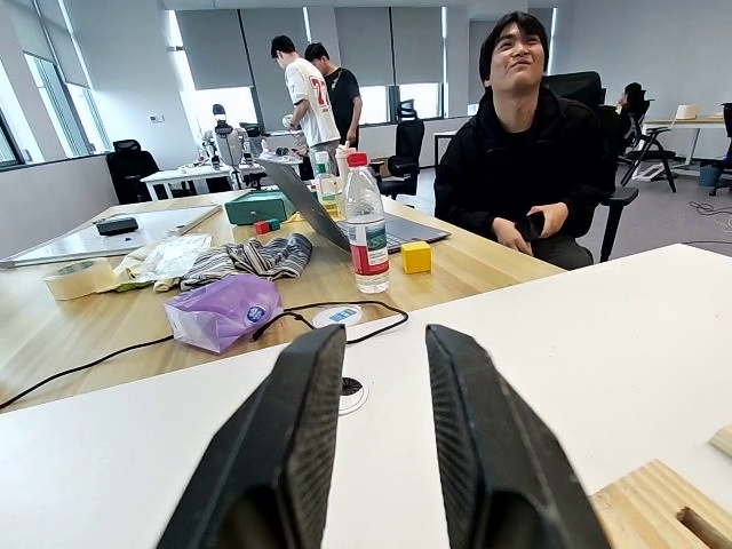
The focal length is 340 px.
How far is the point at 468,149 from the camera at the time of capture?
106.5 cm

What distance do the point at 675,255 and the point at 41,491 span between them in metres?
0.890

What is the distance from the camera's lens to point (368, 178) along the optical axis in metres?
0.545

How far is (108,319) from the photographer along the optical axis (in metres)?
0.604

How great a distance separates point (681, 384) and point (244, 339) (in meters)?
0.518

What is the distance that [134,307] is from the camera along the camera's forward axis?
25.15 inches

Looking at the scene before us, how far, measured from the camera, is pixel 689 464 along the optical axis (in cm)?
26.1

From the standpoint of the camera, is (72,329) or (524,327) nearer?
(524,327)

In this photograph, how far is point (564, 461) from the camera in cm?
5.6

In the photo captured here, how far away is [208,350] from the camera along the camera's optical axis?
1.602 feet

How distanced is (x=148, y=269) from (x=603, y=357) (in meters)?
0.831

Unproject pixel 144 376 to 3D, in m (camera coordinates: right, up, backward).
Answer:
(-0.298, -0.095, -0.442)

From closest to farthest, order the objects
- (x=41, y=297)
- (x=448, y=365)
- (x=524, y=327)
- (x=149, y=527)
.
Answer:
(x=448, y=365) < (x=149, y=527) < (x=524, y=327) < (x=41, y=297)

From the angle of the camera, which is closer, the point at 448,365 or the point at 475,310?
the point at 448,365

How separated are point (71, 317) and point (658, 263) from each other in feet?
3.356

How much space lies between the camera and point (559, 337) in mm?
417

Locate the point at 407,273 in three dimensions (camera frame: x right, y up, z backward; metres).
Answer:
(0.057, 0.055, -0.670)

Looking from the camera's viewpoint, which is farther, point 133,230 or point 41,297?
point 133,230

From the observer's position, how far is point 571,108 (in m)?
0.978

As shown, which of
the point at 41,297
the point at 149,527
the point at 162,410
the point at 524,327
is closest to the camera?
the point at 149,527

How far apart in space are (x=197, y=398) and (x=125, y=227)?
1.055 metres

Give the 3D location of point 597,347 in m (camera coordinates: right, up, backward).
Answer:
(0.250, -0.051, -0.398)

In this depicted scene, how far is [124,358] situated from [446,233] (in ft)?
2.246
